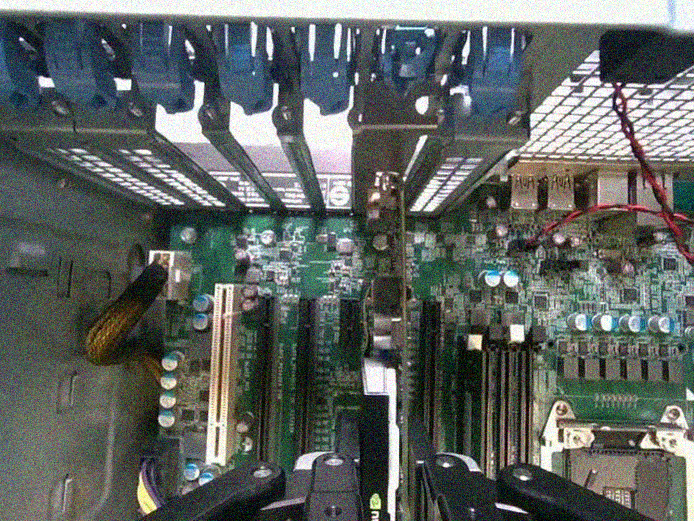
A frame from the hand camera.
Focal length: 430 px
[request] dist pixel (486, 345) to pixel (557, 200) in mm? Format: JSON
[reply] {"estimate_mm": 79}
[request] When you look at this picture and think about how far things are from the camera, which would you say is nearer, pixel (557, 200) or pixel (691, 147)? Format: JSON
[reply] {"estimate": "pixel (691, 147)"}
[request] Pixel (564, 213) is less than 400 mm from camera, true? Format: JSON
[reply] {"estimate": true}
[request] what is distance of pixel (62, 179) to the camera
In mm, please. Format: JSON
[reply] {"estimate_mm": 151}
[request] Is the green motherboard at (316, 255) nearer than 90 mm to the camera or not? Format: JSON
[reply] {"estimate": false}
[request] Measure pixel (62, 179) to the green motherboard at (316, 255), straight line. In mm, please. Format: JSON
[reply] {"estimate_mm": 114}
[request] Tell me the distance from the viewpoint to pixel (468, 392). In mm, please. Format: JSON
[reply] {"estimate_mm": 208}
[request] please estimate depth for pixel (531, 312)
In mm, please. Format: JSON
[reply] {"estimate_mm": 218}
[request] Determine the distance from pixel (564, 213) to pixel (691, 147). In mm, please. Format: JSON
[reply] {"estimate_mm": 59}
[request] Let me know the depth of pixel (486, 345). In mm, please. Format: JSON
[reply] {"estimate_mm": 203}
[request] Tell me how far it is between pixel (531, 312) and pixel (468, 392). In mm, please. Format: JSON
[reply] {"estimate_mm": 53}
